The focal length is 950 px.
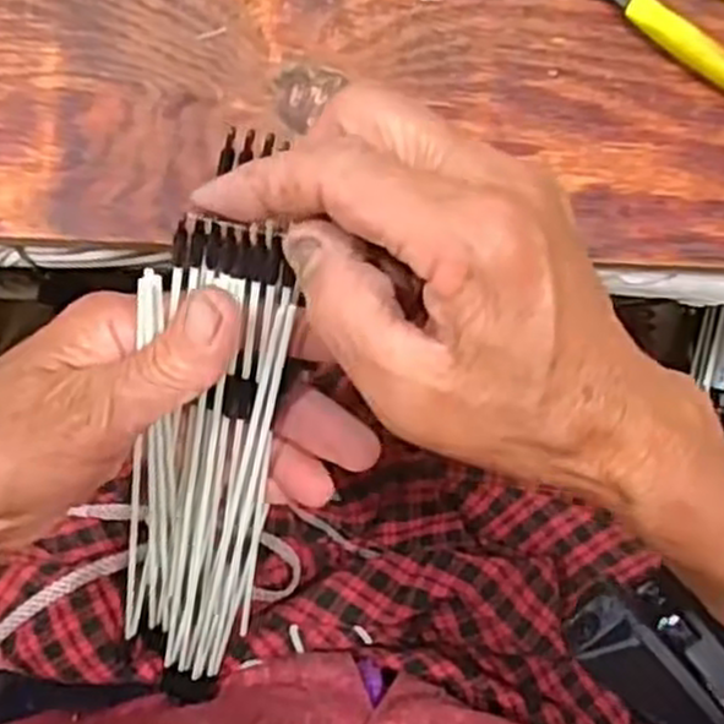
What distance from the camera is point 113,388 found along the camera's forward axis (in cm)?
29.2

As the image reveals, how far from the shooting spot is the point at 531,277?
24.4 cm

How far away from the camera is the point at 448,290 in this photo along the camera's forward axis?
0.800 feet

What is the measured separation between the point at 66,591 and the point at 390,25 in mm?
317

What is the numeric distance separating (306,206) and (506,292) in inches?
2.31

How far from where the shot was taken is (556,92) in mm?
377

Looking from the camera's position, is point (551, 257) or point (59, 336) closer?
point (551, 257)

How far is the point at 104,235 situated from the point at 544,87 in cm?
18.1

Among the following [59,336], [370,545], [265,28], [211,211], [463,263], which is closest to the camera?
[463,263]

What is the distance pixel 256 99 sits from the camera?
363 mm

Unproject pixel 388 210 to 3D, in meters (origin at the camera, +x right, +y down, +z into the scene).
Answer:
(0.007, -0.039, 0.244)

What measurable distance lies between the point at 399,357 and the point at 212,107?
6.32 inches

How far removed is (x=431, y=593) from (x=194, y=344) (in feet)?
0.780

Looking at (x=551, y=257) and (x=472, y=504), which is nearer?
(x=551, y=257)

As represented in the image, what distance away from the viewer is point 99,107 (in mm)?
356

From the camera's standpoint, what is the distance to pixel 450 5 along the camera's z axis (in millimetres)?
376

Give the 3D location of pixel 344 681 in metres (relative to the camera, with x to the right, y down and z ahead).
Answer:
(-0.008, 0.155, 0.459)

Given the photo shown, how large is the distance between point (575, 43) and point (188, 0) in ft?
0.501

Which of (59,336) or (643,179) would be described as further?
(643,179)

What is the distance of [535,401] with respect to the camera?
251 mm

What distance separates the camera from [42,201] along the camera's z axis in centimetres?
35.2

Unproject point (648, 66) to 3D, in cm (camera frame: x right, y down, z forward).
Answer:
(11.6, -12.0, 38.2)

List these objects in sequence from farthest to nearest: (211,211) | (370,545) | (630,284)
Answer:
(370,545) > (630,284) > (211,211)
